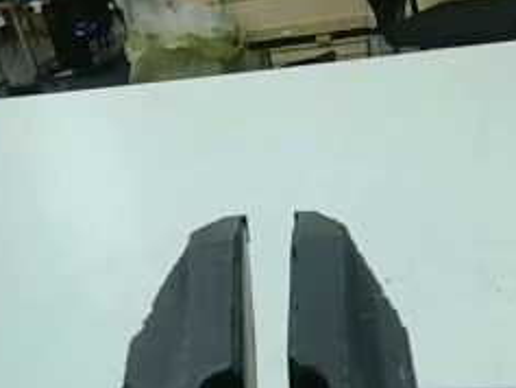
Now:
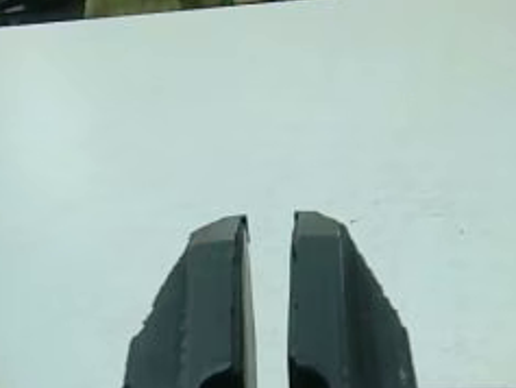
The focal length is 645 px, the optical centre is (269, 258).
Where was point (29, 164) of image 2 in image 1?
[73, 225]
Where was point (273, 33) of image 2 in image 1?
[309, 95]
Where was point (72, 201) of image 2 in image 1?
[113, 261]
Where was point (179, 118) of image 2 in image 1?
[217, 179]
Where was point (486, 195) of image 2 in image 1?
out of view
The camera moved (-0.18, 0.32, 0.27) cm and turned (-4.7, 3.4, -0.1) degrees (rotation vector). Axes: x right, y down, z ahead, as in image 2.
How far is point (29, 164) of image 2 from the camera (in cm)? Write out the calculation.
Match in image 1: (73, 225)
Lens distortion: small
Corrected for the turn = (73, 225) rotated by (4.7, -3.4, 0.1) degrees = (29, 170)
Disparity in y = 170 - 164 = 6 px, too small to triangulate
Depth by eye ~ 40.1 cm
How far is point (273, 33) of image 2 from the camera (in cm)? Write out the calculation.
Match in image 1: (309, 95)
Lens distortion: small
Corrected for the turn = (309, 95) rotated by (4.7, -3.4, 0.1) degrees = (272, 38)
Disparity in y = 38 - 33 = 5 px, too small to triangulate
Depth by eye ~ 55.5 cm
